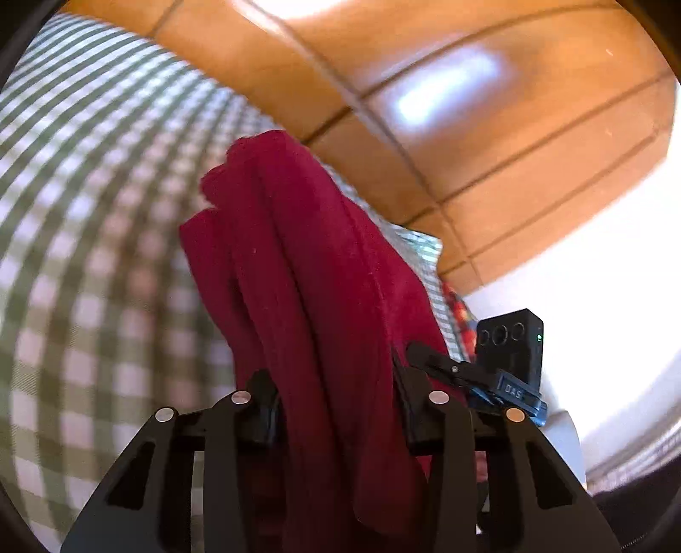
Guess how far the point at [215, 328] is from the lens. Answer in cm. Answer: 15.1 centimetres
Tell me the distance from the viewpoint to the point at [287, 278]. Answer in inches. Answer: 3.7 inches
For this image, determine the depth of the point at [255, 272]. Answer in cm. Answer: 9.6 centimetres
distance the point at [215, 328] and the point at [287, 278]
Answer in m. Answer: 0.087 metres
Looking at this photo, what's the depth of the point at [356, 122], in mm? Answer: 452 millimetres
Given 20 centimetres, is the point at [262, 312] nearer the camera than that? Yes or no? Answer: Yes
